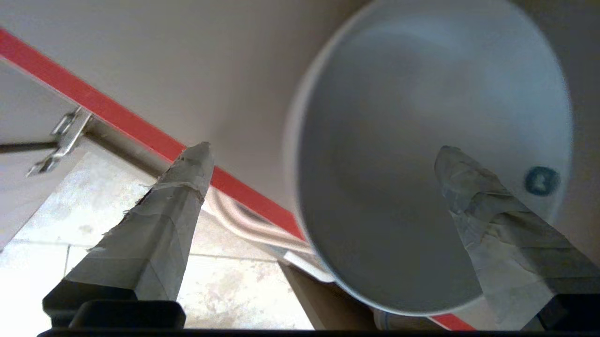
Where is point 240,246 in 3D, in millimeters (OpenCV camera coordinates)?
(-128, 158, 653)

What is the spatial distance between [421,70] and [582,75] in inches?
5.24

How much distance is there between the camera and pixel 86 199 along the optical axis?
55.5cm

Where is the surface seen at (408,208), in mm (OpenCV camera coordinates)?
(51, 17, 144)

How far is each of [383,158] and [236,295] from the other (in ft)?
1.991

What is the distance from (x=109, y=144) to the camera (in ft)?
1.546

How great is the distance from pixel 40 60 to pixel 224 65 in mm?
70

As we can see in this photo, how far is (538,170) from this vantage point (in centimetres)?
12.5

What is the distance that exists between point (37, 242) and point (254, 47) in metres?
0.631

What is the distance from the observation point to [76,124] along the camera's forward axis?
385 mm

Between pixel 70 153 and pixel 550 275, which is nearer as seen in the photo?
pixel 550 275

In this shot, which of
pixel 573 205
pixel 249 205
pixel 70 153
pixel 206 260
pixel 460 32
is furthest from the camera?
pixel 206 260

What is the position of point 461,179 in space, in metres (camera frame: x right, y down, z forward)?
(0.058, 0.002, 0.109)

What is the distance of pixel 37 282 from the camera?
54.9cm

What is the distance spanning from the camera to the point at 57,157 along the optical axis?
39.4 cm

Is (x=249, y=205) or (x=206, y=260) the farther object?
(x=206, y=260)

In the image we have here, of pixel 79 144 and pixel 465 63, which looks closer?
pixel 465 63

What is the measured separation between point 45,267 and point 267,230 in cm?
54.4

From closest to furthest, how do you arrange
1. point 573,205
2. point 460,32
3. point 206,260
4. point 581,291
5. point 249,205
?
point 581,291 → point 460,32 → point 249,205 → point 573,205 → point 206,260

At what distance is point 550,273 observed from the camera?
0.245 feet

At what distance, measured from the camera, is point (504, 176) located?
0.441ft

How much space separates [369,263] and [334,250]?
20mm

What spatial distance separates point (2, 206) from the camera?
1.216 ft
